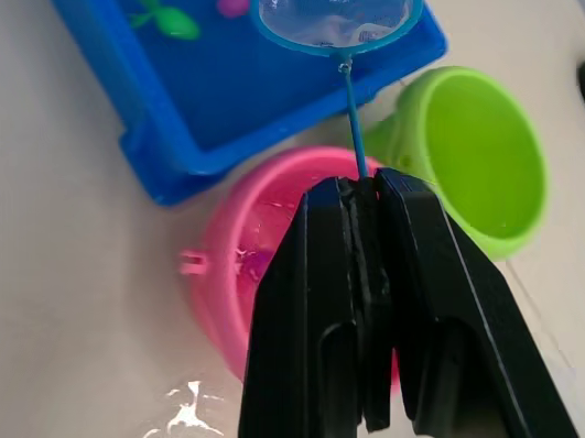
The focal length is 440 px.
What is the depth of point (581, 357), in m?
0.396
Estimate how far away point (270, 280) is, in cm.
6.5
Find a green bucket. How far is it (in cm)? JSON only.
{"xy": [487, 168], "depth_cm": 30.3}
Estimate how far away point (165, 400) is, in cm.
21.0
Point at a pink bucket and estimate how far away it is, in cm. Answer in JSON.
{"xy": [227, 248], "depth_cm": 17.6}
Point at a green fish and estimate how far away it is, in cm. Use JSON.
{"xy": [173, 22], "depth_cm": 24.3}
